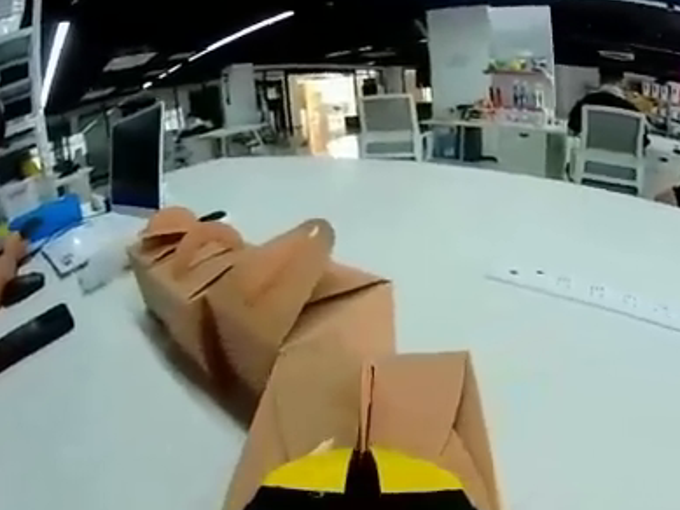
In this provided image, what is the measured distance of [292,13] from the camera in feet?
14.128

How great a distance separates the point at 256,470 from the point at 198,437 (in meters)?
0.139

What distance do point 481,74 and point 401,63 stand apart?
4.613 ft

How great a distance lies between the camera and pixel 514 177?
2.874 feet

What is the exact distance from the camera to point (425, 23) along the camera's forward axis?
4756 millimetres

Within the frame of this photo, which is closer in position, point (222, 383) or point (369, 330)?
point (369, 330)

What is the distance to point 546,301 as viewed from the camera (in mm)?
338

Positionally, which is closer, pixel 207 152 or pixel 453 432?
pixel 453 432

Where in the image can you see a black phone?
(25, 341)

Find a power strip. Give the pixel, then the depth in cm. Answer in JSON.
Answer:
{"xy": [598, 296], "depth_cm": 33.2}

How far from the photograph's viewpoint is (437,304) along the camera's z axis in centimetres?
35.8

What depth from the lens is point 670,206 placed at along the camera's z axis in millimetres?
620

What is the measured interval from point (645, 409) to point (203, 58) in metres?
6.484

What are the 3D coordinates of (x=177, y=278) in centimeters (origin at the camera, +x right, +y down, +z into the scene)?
(-13.2, 1.8, 27.8)

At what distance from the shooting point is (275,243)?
0.834ft

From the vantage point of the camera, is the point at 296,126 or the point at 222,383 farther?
the point at 296,126

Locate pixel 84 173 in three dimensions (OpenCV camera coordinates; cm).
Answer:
(-377.5, -125.0, 440.0)

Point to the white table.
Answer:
(668, 432)

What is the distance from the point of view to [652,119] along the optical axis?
3.604 meters

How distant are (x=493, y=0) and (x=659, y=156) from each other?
3504 mm
